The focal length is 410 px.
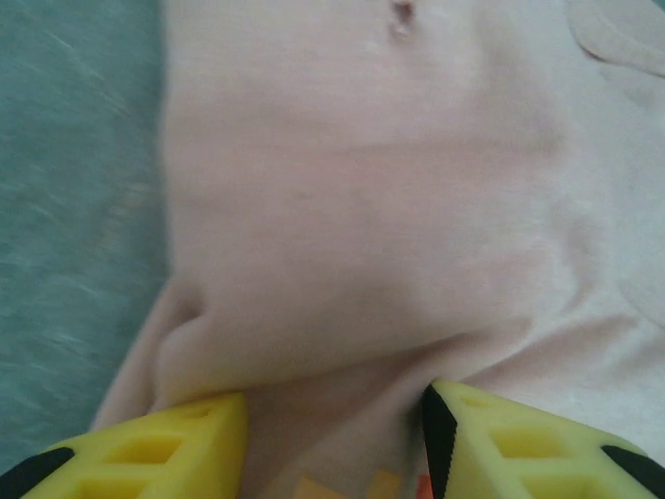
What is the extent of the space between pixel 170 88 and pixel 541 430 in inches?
4.11

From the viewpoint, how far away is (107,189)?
91mm

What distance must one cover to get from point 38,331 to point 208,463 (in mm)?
50

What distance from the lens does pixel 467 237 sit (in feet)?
0.37

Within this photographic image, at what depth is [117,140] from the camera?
0.301ft

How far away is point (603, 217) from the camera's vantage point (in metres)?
0.13

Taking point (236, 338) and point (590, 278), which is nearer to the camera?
point (236, 338)

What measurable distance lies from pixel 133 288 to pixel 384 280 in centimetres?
6.1

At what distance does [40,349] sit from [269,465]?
0.06 meters

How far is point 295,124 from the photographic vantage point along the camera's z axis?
4.08 inches

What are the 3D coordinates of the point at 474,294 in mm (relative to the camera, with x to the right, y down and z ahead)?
(40, 12, 112)

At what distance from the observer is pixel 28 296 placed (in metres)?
0.09

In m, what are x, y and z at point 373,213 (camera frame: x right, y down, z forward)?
(0.012, -0.010, 0.106)

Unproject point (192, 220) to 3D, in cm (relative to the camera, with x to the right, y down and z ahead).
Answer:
(-3.2, -0.7, 9.7)

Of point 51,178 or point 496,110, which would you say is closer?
point 51,178

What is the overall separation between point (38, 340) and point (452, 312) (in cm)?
9.9

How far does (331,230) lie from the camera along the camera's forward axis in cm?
10.2

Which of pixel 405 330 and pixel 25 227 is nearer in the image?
pixel 25 227

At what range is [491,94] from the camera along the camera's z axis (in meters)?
0.12

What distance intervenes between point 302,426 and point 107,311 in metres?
0.06

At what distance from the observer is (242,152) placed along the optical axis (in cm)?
10.0
